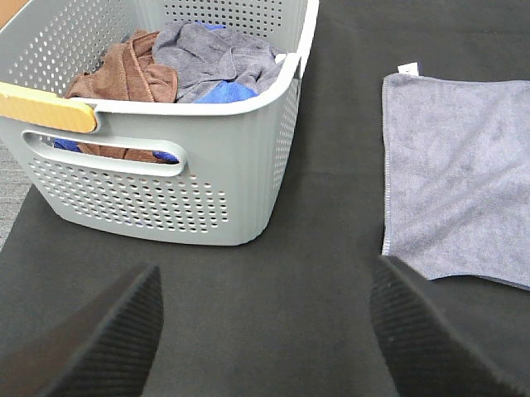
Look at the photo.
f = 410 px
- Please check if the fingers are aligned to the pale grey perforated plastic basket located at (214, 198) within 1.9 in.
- no
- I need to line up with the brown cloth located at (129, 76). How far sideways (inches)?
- Just about 5.9 in left.
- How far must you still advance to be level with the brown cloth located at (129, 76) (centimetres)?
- Approximately 38.7 cm.
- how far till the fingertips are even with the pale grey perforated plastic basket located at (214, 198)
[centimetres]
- 20.5 cm more.
